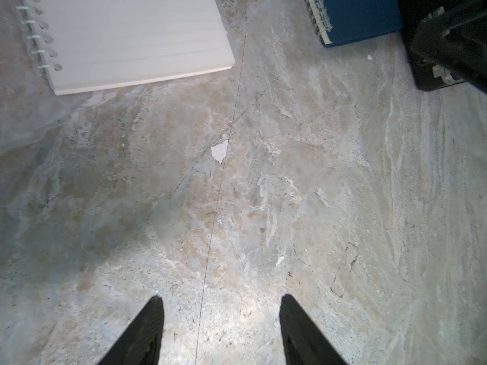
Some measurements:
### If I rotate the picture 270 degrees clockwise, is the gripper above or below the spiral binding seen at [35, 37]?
Above.

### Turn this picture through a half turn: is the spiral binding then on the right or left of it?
Right.

